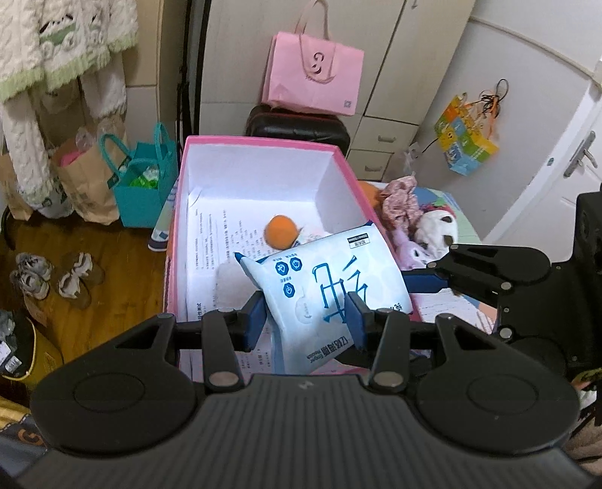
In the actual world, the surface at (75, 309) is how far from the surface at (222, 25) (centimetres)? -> 114.2 cm
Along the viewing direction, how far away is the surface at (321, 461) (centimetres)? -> 3.6 cm
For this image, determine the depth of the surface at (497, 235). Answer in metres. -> 0.910 m
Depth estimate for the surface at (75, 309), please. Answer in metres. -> 0.775 m
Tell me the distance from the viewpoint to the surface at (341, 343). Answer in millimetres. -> 151 mm
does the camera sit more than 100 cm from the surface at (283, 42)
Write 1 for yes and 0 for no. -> 0
